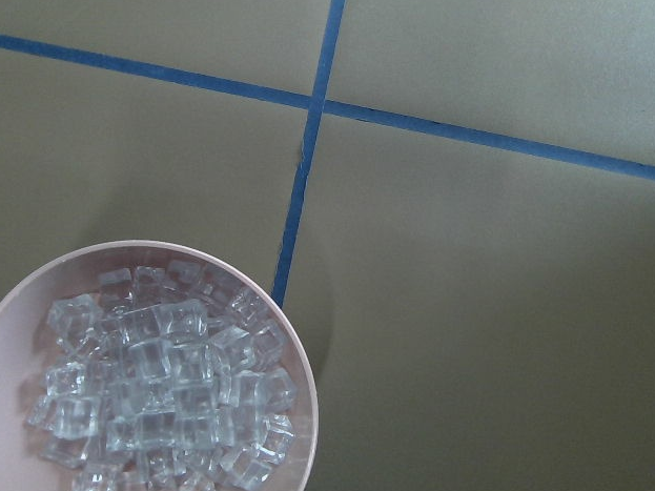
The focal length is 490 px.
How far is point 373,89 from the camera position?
0.365m

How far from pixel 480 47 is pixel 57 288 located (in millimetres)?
338

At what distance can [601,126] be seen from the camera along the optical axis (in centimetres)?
36.7

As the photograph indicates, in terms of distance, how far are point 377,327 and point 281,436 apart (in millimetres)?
106

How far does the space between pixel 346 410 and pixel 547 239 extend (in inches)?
7.90

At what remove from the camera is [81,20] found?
14.29 inches

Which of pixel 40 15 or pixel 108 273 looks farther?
pixel 40 15

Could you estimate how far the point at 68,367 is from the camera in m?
0.311

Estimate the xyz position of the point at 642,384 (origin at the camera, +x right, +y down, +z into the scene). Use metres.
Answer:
(0.242, 0.107, 0.373)

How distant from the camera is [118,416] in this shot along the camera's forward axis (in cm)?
31.0

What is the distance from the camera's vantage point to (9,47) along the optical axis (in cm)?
36.3

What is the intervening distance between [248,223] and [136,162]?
96 millimetres

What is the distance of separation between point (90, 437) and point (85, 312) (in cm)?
8.0

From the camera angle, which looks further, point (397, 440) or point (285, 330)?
point (397, 440)

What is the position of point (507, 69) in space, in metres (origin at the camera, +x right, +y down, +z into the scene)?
(0.135, -0.132, 0.366)

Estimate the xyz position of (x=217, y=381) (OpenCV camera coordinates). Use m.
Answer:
(-0.070, 0.086, 0.310)

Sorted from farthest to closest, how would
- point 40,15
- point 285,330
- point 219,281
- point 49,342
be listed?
point 40,15 > point 49,342 > point 219,281 > point 285,330

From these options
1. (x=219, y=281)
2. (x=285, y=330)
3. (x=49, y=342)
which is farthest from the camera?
(x=49, y=342)

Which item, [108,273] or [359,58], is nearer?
[108,273]

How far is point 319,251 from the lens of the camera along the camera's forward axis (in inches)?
14.50

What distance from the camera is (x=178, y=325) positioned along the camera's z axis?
30.8 cm

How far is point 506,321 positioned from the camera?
0.371 meters

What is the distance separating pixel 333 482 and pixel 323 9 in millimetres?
358
